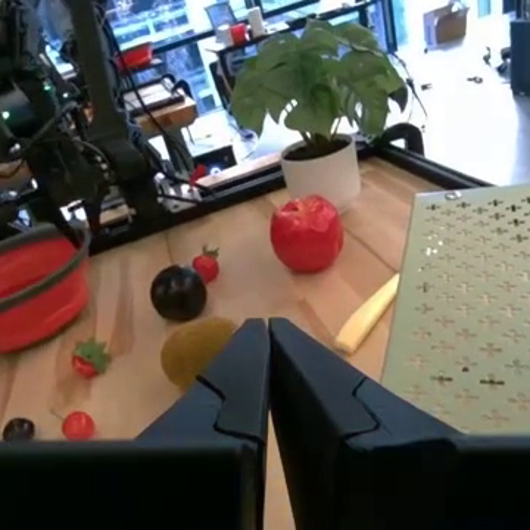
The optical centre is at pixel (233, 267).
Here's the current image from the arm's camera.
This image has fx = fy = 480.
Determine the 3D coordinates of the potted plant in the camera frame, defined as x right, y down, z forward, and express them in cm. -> (8.9, -18.1, 48.0)
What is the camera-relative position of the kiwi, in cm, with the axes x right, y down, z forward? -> (-2.5, 6.3, 38.6)
